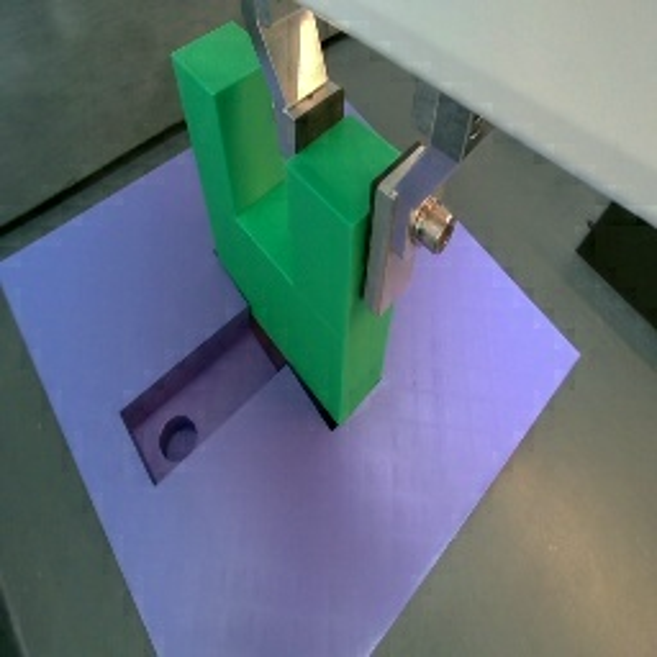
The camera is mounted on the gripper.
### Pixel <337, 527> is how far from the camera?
17.8 cm.

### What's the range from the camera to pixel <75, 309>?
20.8 cm.

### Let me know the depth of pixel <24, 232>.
29.0 cm.

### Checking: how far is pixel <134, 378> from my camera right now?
19.6 cm.

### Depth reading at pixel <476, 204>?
33.7 cm.

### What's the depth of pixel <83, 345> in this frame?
20.1 cm.

